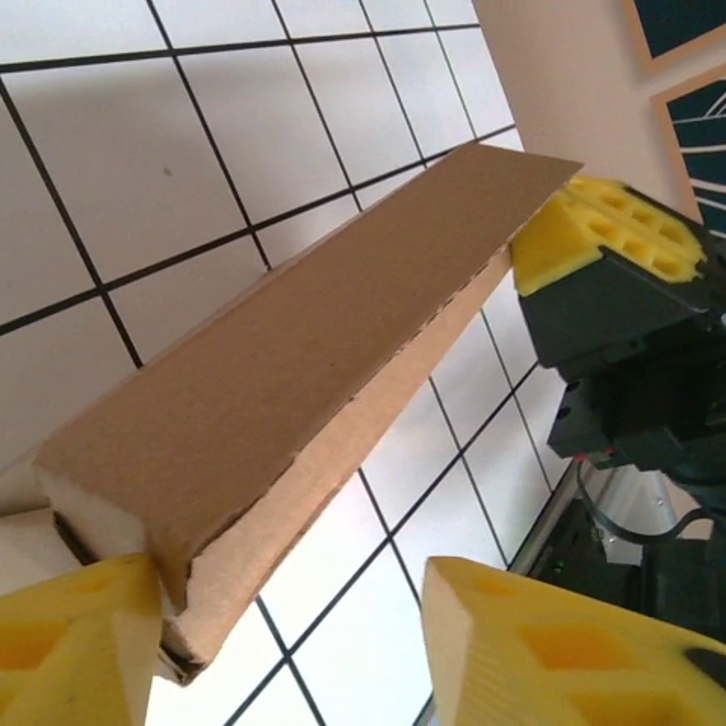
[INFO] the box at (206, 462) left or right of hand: Left.
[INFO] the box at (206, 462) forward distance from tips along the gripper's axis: 0.8 cm.
